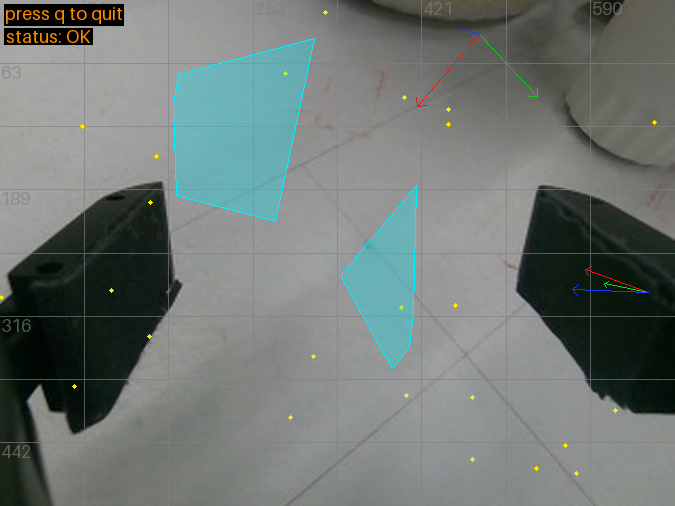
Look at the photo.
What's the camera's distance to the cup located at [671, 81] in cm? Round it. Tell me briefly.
Somewhere near 17 centimeters.
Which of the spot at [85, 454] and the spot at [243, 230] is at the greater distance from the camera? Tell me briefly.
The more distant is the spot at [243, 230].
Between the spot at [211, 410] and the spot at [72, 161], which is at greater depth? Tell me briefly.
The spot at [72, 161] is deeper.
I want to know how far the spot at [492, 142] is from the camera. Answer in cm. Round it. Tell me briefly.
The camera is 20 centimeters from the spot at [492, 142].
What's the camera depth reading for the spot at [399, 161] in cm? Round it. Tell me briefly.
It's about 19 centimeters away.
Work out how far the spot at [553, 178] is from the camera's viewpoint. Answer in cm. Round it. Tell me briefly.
20 centimeters.
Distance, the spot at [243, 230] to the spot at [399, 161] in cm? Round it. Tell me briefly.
I get 7 centimeters.
